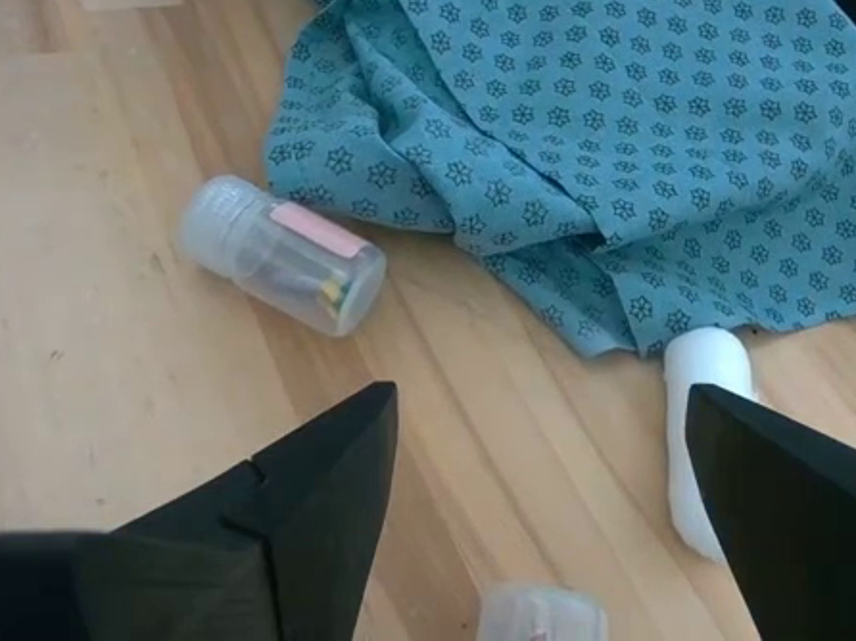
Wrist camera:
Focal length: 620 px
pointing line of jaws within 5 centimetres of the small vial seen at (261,240)
Write 1 for yes and 0 for no.
0
In the wrist-mounted camera's frame, is an up or a down shift needed to point at the cloth seen at (628,114)?
up
fingertips to the cloth seen at (628,114), forward component along the approach axis only?
18.1 centimetres
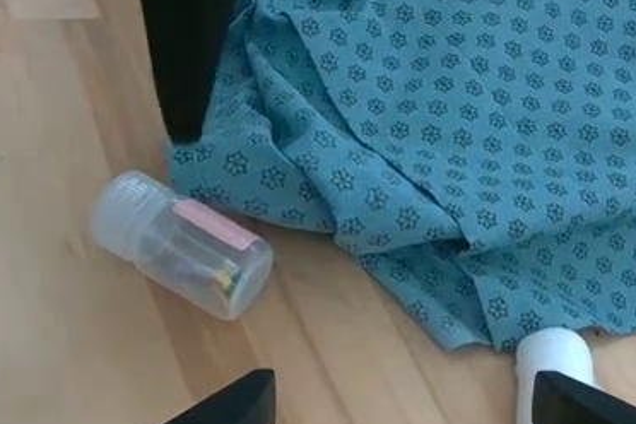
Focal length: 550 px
pointing line of jaws within 5 centimetres of the small vial seen at (197,252)
Write 1 for yes and 0 for no.
0
In the wrist-mounted camera's frame, is an up or a down shift needed to point at the cloth seen at (486,129)?
up
fingertips to the small vial seen at (197,252), forward component along the approach axis only?
9.4 centimetres
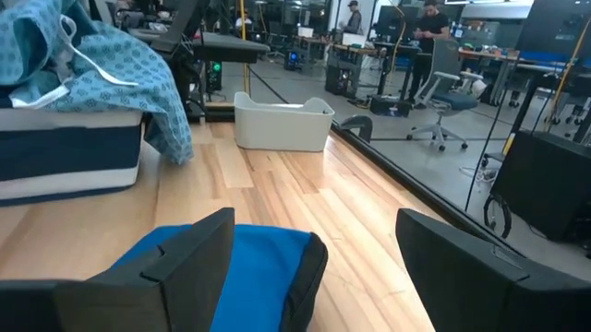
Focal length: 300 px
In the wrist-mounted camera's frame, is an up or a down shift needed to point at the blue cloth seen at (31,44)?
up
fingertips to the blue cloth seen at (31,44), forward component along the approach axis only?
21.2 centimetres
